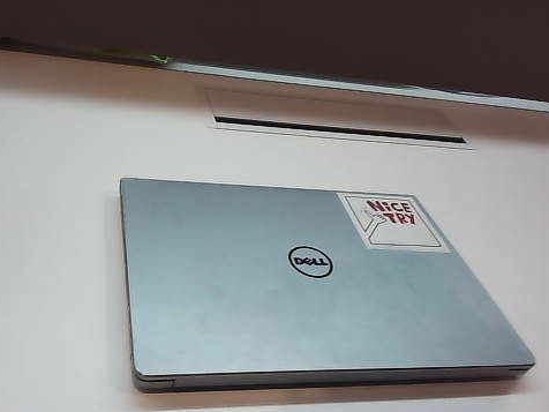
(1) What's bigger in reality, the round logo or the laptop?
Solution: The laptop.
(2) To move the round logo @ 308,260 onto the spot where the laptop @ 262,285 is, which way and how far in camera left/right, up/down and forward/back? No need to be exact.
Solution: Left 4 cm; down 2 cm; back 4 cm.
